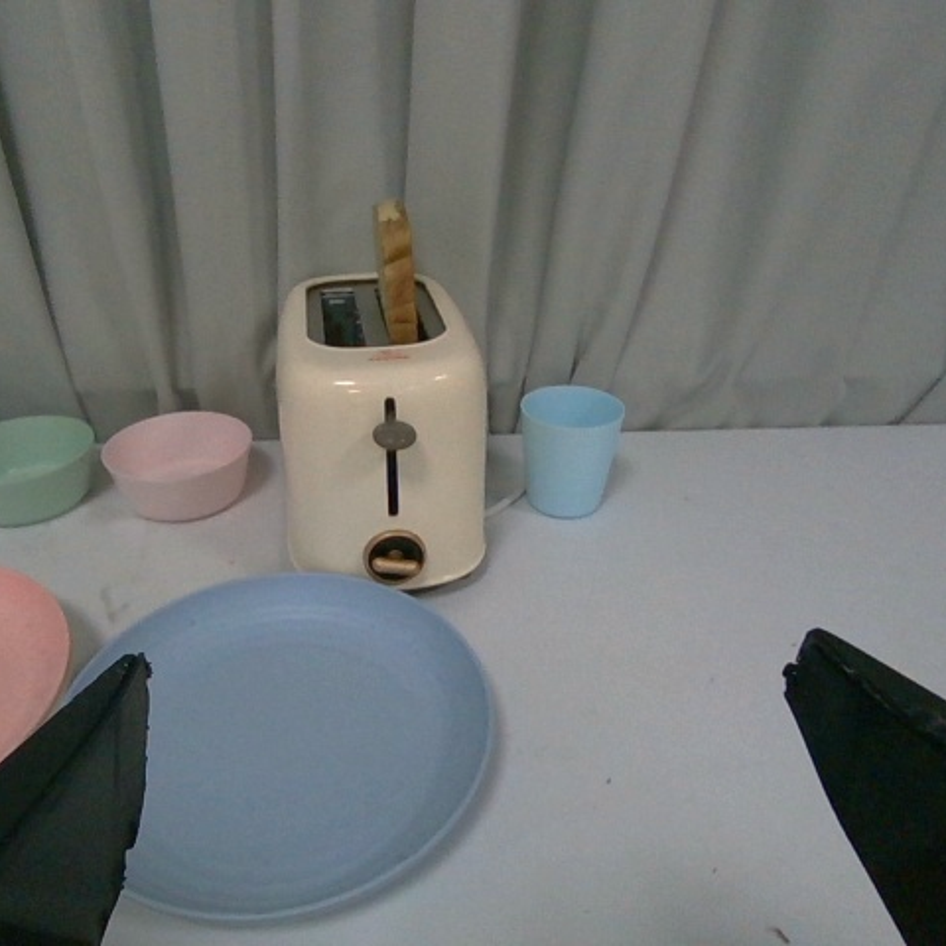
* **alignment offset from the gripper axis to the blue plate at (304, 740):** left 4.6 centimetres / down 26.7 centimetres
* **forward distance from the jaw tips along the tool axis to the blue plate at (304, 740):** 22.4 centimetres
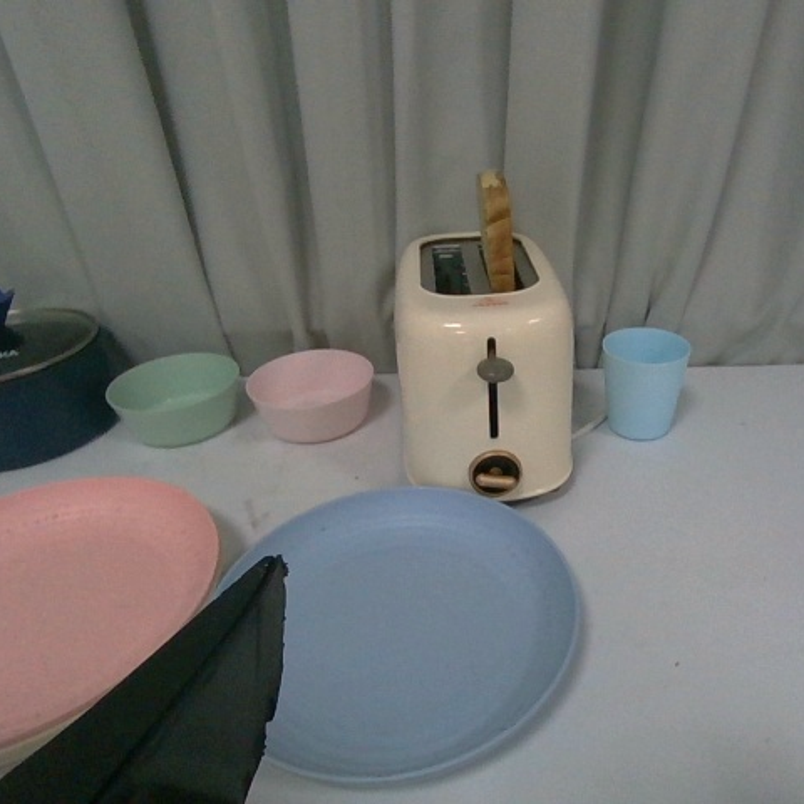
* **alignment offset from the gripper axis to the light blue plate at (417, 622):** left 4.7 centimetres / down 26.7 centimetres
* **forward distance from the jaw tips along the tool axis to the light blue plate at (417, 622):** 23.0 centimetres
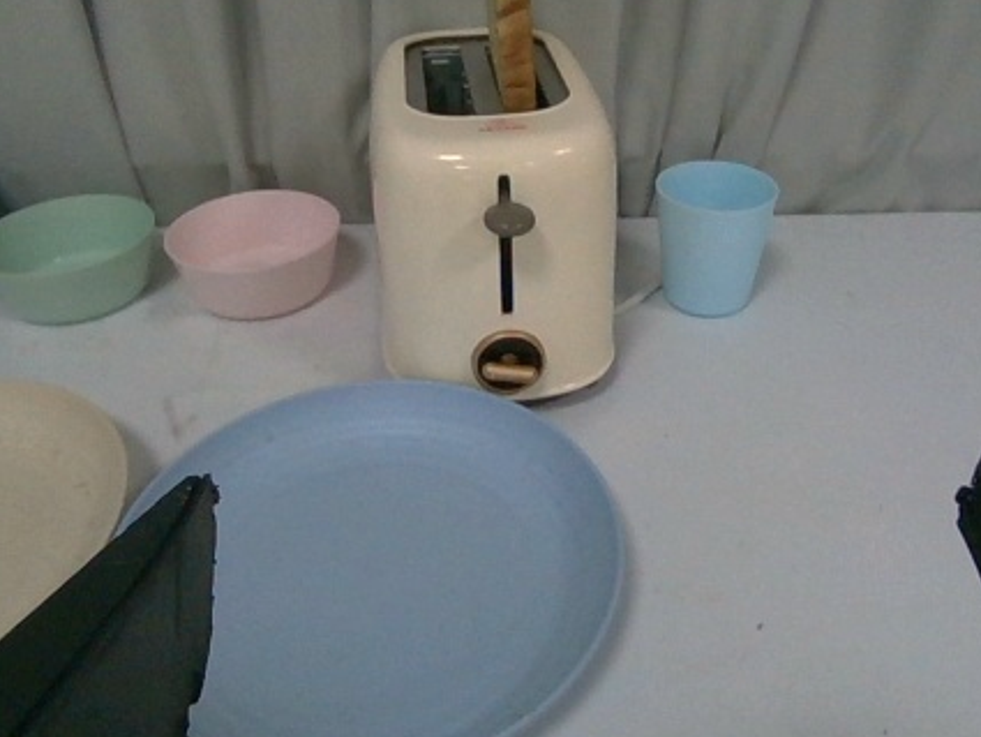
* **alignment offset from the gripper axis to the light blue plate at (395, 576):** left 4.7 centimetres / down 26.5 centimetres
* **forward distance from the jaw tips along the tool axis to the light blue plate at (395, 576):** 22.3 centimetres
